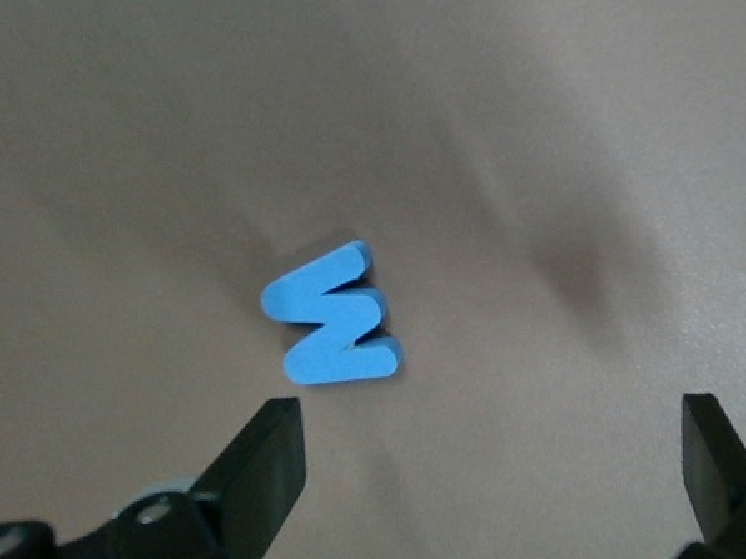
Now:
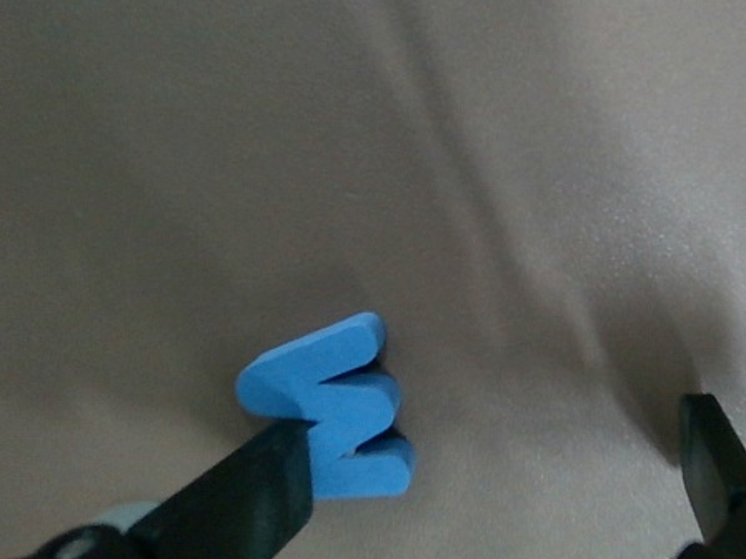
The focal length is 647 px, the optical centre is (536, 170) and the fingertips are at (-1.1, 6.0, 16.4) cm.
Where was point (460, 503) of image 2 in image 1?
[437, 379]
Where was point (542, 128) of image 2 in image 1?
[487, 77]
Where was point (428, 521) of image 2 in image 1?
[412, 395]
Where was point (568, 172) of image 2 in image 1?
[511, 111]
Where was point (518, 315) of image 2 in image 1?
[477, 232]
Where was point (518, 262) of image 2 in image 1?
[475, 191]
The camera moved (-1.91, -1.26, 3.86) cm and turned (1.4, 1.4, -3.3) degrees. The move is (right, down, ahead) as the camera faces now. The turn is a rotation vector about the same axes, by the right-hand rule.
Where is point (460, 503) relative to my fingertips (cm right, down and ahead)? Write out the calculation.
Match in image 1: (437, 379)
Lens distortion: small
Corrected for the turn = (437, 379) rotated by (-1.4, -1.4, 3.3) degrees = (407, 391)
Parallax in y = 391 - 503 = -112 px
Pixels from centre = 391 - 170 = 221 px
Depth = (focal length · move down - pixels from centre · move ahead) / parallax = (647 · (-1.26) - 221 · 3.86) / (-112) = (-815.22 - 853.06) / (-112) = -1668.28 / (-112) = 14.9 cm
Right of the camera = (x - centre x) · depth / focal length = (460 - 536) · 14.9 / 647 = -1.8 cm
Down from the camera = (y - centre y) · depth / focal length = (503 - 170) · 14.9 / 647 = 7.7 cm
From the fingertips = (right, down, depth) - fingertips = (-1.8, 7.7, 14.9) - (-1.1, 6.0, 16.4) = (-0.7, 1.7, -1.5) cm
Between the fingers? maybe
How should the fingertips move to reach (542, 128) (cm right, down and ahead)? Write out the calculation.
Match in image 1: (487, 77)
Lens distortion: small
Corrected for the turn = (487, 77) rotated by (-1.4, -1.4, 3.3) degrees = (476, 90)
Parallax in x = 476 - 542 = -66 px
Pixels from centre = 476 - 536 = -60 px
Depth = (focal length · move right - pixels from centre · move ahead) / parallax = (647 · (-1.91) - (-60) · 3.86) / (-66) = (-1235.77 - (-231.6)) / (-66) = -1004.17 / (-66) = 15.2 cm
Right of the camera = (x - centre x) · depth / focal length = (542 - 536) · 15.2 / 647 = 0.1 cm
Down from the camera = (y - centre y) · depth / focal length = (128 - 170) · 15.2 / 647 = -1.0 cm
From the fingertips = (right, down, depth) - fingertips = (0.1, -1.0, 15.2) - (-1.1, 6.0, 16.4) = (1.2, -7.0, -1.2) cm
Between the fingers? no
